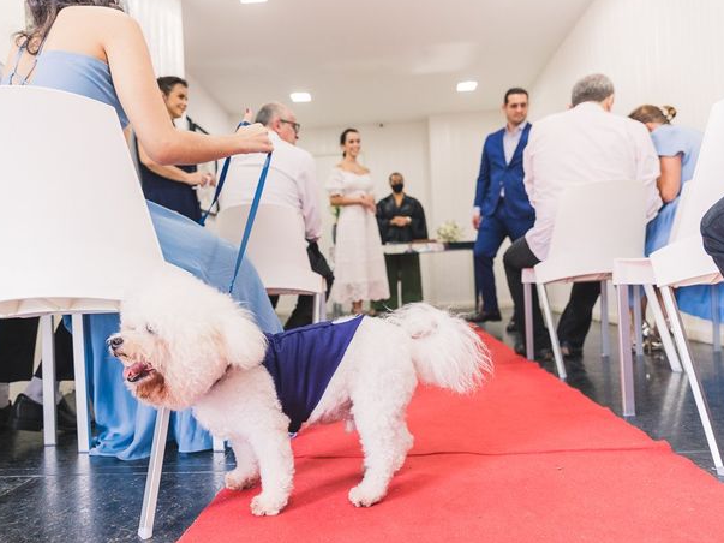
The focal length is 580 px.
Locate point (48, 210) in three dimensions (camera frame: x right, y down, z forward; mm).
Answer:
(-675, -131, 1243)

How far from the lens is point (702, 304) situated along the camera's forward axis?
3.29 metres

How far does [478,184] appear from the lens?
4691 millimetres

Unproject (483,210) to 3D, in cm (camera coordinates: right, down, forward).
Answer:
(93, -47, 449)

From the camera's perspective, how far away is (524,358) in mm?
3243

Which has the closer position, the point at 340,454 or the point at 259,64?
the point at 340,454

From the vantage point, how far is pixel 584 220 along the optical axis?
8.17 feet

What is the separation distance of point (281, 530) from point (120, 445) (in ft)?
3.01

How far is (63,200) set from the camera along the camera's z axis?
1.25m

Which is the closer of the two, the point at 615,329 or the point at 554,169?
the point at 554,169

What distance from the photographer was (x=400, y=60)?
6.58m

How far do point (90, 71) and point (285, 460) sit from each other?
1027 mm

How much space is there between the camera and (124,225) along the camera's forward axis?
1307 mm

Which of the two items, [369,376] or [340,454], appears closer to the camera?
[369,376]

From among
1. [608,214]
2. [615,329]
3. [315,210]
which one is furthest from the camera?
[615,329]

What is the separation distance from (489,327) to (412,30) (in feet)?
9.95

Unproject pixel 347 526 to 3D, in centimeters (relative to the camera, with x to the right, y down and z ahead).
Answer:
(-3, 52, 118)

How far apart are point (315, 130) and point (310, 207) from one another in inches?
246

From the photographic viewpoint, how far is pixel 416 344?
142 cm

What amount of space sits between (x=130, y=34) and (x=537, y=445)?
1526 millimetres

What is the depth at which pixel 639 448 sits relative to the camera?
1.58 meters

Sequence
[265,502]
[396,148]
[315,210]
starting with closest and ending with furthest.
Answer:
1. [265,502]
2. [315,210]
3. [396,148]

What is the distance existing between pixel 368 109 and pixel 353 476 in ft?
24.7
